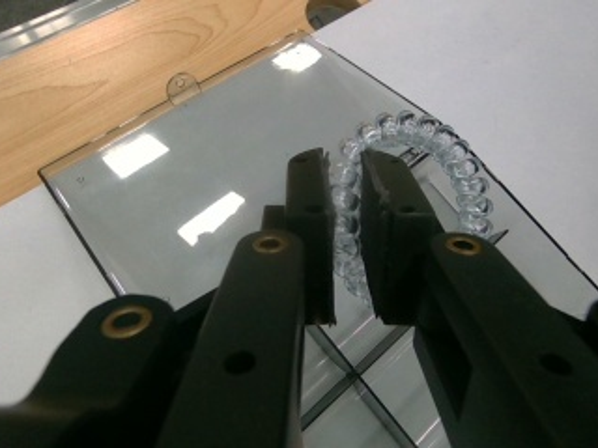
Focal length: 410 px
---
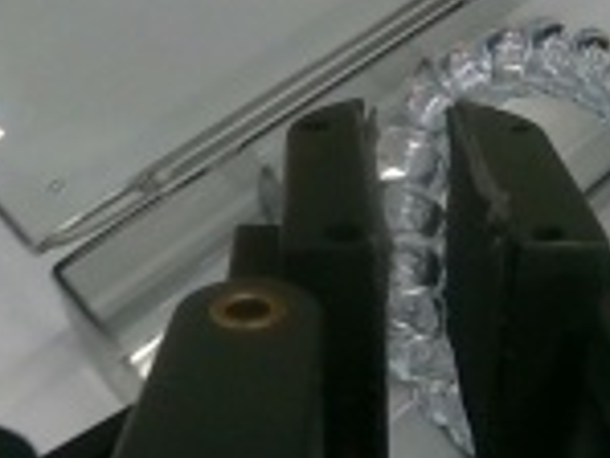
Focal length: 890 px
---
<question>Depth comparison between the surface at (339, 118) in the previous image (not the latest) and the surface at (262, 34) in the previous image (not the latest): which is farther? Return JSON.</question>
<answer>{"answer": "surface at (262, 34) in the previous image (not the latest)"}</answer>
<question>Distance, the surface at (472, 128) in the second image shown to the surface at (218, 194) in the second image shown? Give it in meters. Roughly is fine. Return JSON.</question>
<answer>{"answer_m": 0.12}</answer>
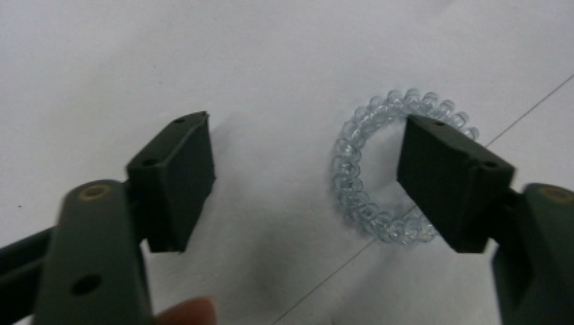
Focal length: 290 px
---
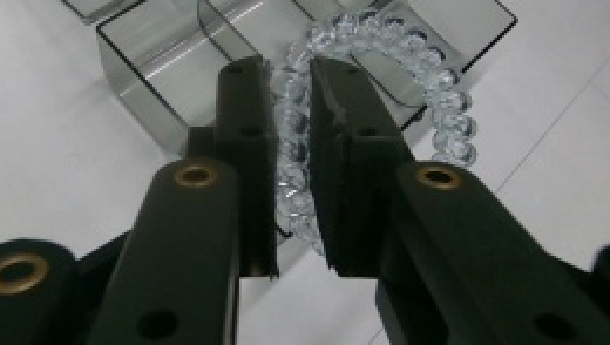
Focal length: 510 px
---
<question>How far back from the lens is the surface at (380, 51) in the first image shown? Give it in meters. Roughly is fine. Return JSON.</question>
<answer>{"answer_m": 0.28}</answer>
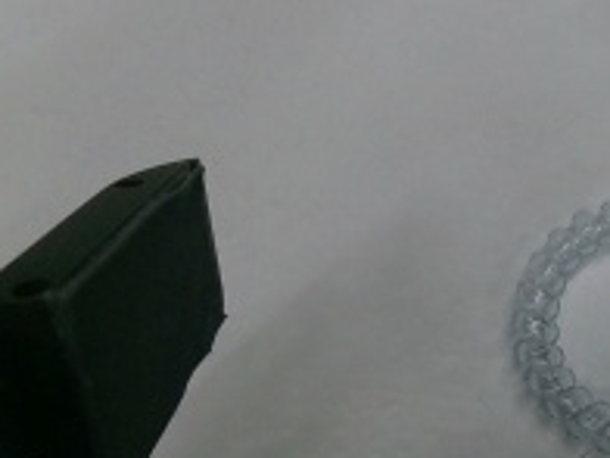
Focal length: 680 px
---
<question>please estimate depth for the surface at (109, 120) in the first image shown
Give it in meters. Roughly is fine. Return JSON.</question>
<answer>{"answer_m": 0.26}</answer>
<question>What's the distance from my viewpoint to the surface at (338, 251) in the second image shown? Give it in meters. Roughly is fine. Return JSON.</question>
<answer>{"answer_m": 0.09}</answer>
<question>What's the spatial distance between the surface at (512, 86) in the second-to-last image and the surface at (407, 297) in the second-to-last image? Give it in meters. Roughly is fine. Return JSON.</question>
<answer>{"answer_m": 0.27}</answer>
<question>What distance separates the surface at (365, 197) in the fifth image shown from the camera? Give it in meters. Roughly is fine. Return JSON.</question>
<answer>{"answer_m": 0.15}</answer>
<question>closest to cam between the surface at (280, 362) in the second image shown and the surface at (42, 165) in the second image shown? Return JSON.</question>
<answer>{"answer": "surface at (280, 362) in the second image shown"}</answer>
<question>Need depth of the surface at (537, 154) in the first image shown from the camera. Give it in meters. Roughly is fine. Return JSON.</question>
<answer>{"answer_m": 0.27}</answer>
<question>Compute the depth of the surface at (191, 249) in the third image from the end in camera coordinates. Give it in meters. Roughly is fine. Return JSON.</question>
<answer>{"answer_m": 0.11}</answer>
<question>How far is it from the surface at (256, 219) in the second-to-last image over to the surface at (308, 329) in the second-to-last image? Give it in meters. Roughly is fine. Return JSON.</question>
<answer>{"answer_m": 0.16}</answer>
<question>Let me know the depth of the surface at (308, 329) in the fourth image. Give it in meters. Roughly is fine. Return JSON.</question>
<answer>{"answer_m": 0.24}</answer>
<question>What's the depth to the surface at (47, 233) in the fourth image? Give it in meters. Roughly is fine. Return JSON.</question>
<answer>{"answer_m": 0.22}</answer>
